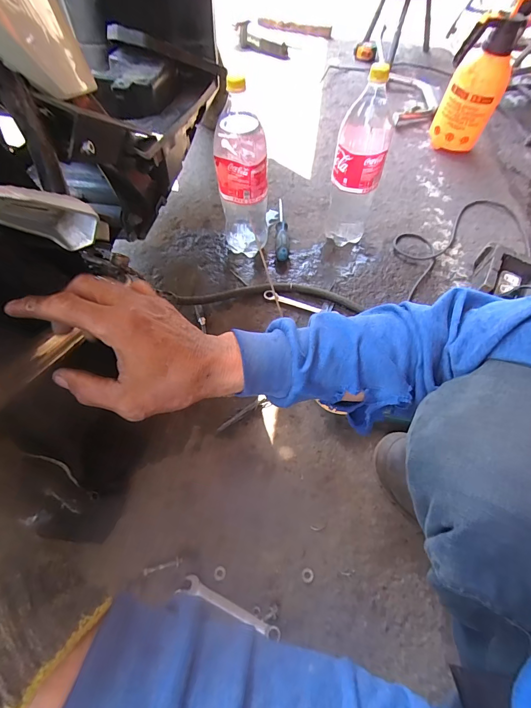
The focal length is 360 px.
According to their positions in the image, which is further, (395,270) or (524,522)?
(395,270)

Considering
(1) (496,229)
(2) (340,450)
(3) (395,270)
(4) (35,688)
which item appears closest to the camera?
(4) (35,688)

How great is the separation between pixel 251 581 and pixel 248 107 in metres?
1.83

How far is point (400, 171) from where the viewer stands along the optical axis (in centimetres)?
99.1

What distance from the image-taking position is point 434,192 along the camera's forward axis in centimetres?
94.6

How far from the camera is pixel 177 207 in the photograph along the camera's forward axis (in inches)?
35.31

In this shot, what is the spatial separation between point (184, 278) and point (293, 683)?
70.4 centimetres

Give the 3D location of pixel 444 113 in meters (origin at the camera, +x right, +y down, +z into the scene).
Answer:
(0.485, -0.653, 0.963)

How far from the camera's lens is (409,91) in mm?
1222

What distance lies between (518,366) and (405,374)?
0.08m

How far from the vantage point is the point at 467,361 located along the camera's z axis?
0.27 meters

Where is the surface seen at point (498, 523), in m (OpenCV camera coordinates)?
(0.122, 0.089, 0.185)

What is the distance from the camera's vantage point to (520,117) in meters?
1.27

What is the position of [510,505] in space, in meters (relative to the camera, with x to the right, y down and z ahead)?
(0.125, 0.078, 0.181)

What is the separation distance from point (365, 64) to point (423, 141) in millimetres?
489

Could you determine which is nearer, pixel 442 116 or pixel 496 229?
pixel 496 229

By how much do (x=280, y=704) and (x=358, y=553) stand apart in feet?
1.26

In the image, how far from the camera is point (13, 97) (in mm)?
268

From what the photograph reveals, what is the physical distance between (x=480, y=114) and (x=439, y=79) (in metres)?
0.46

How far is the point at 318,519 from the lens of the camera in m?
0.55

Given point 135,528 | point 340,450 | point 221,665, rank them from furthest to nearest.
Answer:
point 340,450 → point 135,528 → point 221,665

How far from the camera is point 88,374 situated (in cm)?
25.4

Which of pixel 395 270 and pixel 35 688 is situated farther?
pixel 395 270
